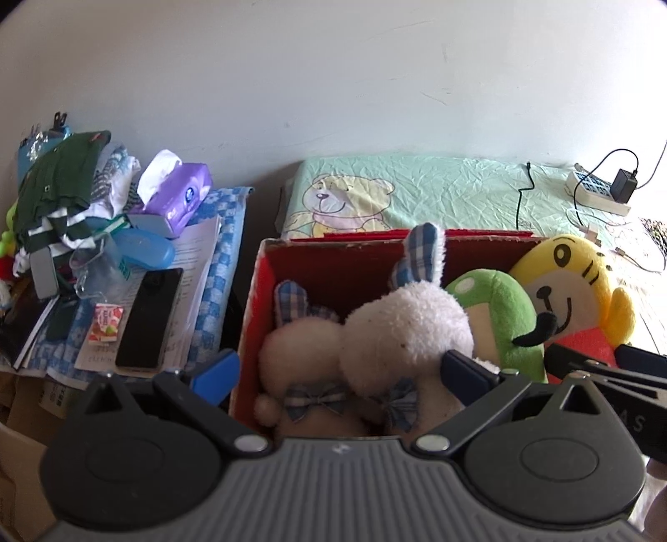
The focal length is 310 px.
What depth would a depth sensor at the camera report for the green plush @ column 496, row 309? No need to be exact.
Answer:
165 mm.
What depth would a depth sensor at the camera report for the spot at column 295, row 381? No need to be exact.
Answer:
189 mm.
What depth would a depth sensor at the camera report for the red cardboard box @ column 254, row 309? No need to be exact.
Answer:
206 mm.
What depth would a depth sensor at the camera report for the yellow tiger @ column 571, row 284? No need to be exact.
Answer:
181 mm.
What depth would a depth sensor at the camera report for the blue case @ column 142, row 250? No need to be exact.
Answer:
409 mm.
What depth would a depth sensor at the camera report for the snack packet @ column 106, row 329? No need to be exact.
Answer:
323 mm.
